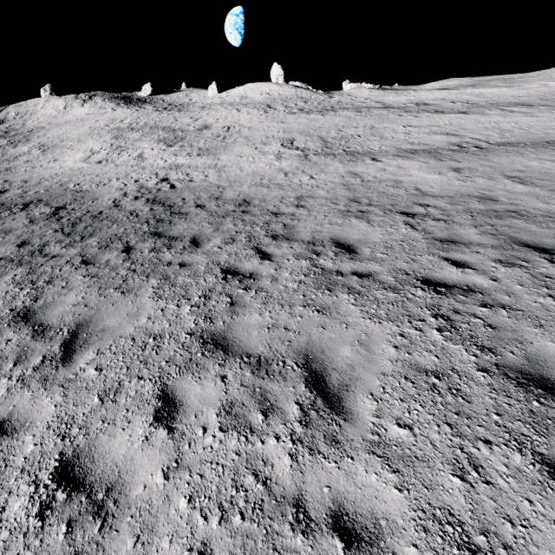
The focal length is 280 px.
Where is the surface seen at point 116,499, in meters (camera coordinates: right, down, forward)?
(-1.53, 2.12, 2.64)

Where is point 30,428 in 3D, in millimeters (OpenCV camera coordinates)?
(-2995, 1837, 3369)

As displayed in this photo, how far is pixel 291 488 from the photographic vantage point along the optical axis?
258 cm

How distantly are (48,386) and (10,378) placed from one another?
2.46ft

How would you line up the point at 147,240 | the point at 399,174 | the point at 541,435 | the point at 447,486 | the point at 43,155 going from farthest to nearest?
the point at 43,155 → the point at 399,174 → the point at 147,240 → the point at 541,435 → the point at 447,486

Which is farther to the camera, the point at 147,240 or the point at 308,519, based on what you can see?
the point at 147,240

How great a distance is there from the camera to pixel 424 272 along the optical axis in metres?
5.46

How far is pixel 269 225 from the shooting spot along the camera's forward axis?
28.5ft

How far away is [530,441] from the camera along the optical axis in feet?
8.82

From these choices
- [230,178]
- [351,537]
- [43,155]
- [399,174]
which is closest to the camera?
[351,537]

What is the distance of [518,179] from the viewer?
10.4 m

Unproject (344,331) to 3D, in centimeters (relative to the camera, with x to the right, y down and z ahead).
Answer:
(103, 83, 424)

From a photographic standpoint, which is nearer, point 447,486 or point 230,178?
point 447,486

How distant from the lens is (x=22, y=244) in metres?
8.95

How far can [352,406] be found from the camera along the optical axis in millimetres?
3195

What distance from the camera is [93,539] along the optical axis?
2.40m

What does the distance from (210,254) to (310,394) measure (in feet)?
15.6

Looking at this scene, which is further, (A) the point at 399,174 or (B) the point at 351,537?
(A) the point at 399,174

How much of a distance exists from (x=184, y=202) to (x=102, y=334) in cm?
840

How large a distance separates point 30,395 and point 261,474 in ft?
11.2

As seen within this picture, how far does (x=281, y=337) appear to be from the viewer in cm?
427

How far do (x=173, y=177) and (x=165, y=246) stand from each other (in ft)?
35.5

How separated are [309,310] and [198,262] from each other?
3.33 meters
